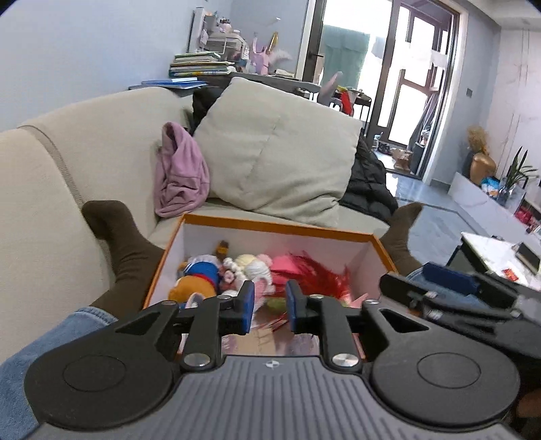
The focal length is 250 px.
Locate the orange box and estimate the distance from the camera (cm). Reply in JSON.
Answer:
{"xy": [277, 226], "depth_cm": 36.4}

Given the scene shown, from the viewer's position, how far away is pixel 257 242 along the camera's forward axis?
0.37 m

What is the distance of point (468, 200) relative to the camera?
2065mm

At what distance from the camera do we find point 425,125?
2.77 meters

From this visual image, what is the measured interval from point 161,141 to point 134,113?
0.359ft

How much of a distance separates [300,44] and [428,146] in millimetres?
1896

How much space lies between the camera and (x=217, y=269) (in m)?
0.35

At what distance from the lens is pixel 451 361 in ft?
0.16

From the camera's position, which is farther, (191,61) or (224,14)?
(224,14)

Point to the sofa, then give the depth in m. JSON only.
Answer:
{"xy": [101, 135], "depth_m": 0.381}

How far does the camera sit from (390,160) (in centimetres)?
305.3

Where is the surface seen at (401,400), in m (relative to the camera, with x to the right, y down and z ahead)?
(0.029, 0.039, 0.041)

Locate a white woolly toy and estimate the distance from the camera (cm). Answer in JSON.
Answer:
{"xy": [252, 267], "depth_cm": 32.0}

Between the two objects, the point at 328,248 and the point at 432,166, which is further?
the point at 432,166

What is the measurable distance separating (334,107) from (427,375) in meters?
1.85

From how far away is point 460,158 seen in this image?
2265mm

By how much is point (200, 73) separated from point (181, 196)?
79.4 centimetres

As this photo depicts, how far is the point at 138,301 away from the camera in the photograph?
0.29 meters

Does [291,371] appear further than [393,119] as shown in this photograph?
No

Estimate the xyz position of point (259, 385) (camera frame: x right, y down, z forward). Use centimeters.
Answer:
(-0.3, 3.7, 5.1)
